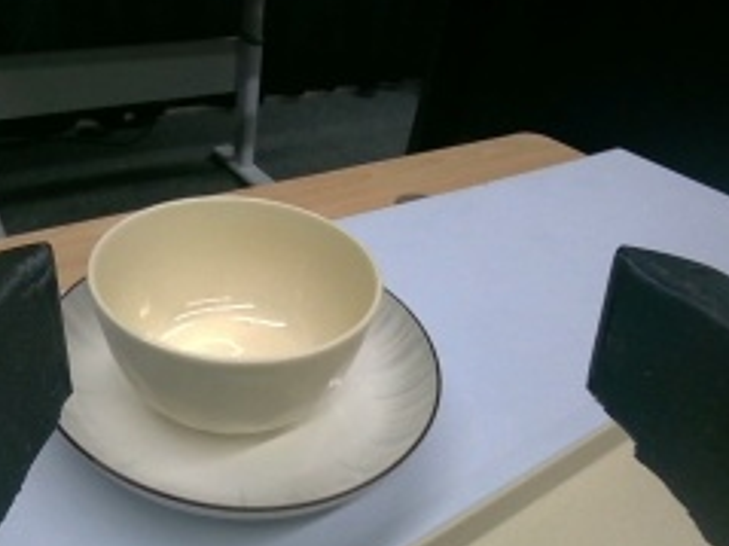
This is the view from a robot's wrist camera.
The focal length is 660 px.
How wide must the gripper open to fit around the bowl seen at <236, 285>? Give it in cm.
11.0 cm.
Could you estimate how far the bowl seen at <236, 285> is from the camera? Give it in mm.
337 mm.
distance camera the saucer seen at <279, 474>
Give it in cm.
27.3 cm.
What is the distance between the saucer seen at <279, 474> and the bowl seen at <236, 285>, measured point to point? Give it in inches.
4.2 in.
